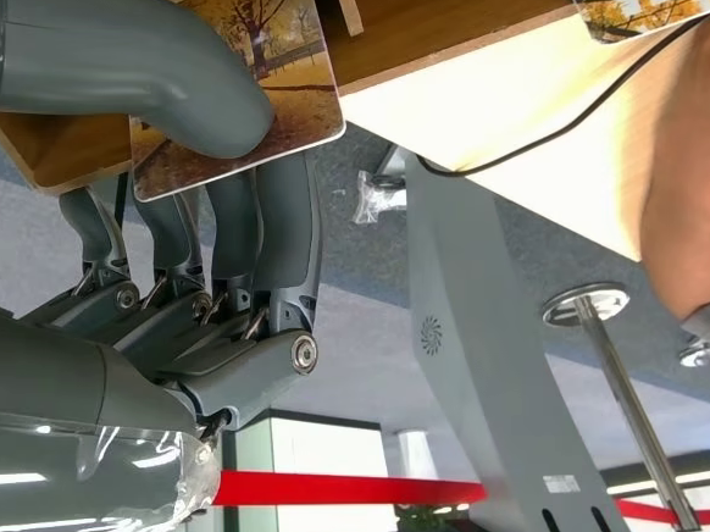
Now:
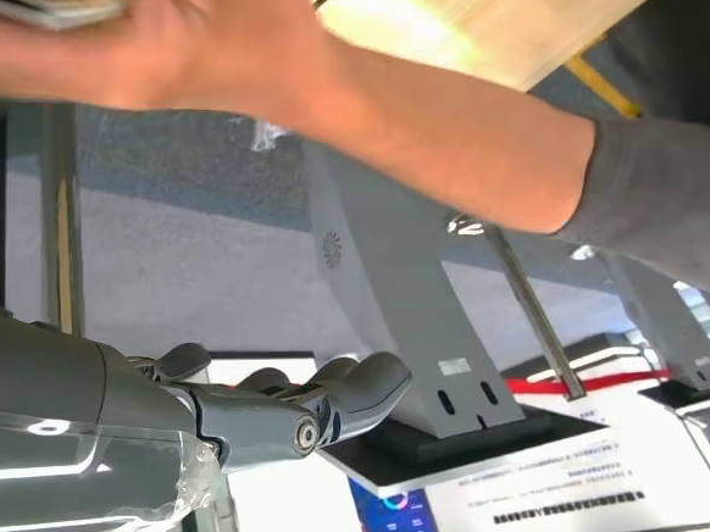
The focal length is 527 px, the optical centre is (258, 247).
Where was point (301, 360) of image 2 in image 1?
[366, 431]
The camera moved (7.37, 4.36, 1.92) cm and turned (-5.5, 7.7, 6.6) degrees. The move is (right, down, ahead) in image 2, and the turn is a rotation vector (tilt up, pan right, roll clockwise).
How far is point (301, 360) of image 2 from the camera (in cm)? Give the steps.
Same point in image 1: (366, 431)
Lens distortion: small
Without the rotation = (366, 431) rotated by (5.5, -7.7, -6.6) degrees = (308, 364)
Shift in x = 308 - 301 = 7 px, too small to triangulate
Depth by eye ~ 419.9 cm
